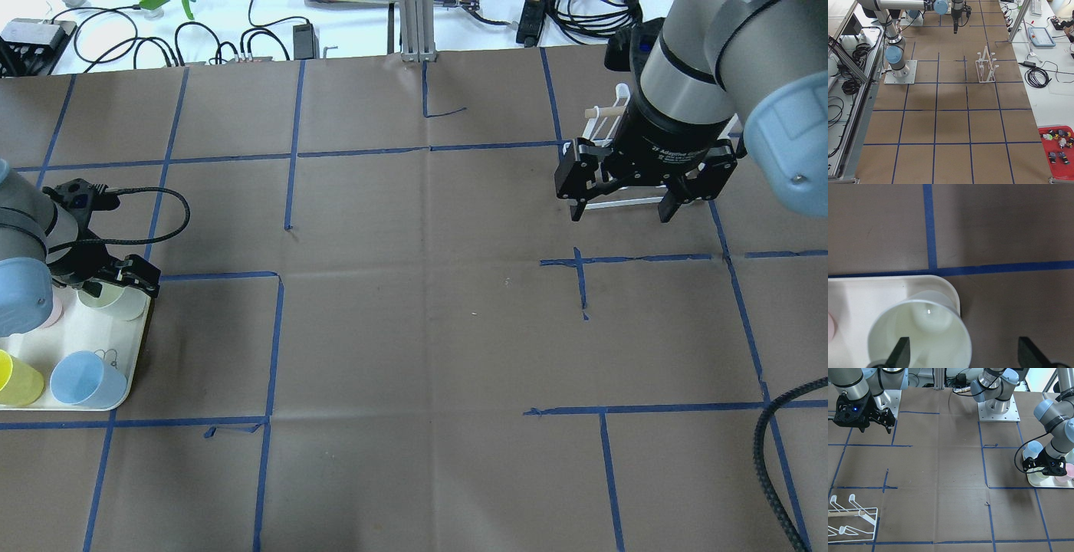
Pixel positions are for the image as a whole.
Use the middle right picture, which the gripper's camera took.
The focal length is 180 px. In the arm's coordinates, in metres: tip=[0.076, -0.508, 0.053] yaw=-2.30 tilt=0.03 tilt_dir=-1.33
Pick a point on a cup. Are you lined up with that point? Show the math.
Cup: pixel (920, 331)
Going straight down, the gripper lands at: (961, 319)
Gap right in the picture: about -0.050 m
Gap up in the picture: about -0.013 m
Picture right, in the arm's axes = (cos(yaw), sin(yaw)) = (cos(-2.30), sin(-2.30)) = (-0.666, -0.746)
Picture up, in the arm's axes = (-sin(yaw), cos(yaw)) = (0.746, -0.666)
Move = gap right * picture right + gap up * picture up = -0.050 * (-0.666, -0.746) + (-0.013) * (0.746, -0.666) = (0.024, 0.046) m
Target = tip + move = (0.076, -0.508) + (0.024, 0.046) = (0.100, -0.462) m
Length of the move = sqrt(0.024^2 + 0.046^2) = 0.052 m
Lined up (within 0.02 m)? 0.052 >= 0.02, so no
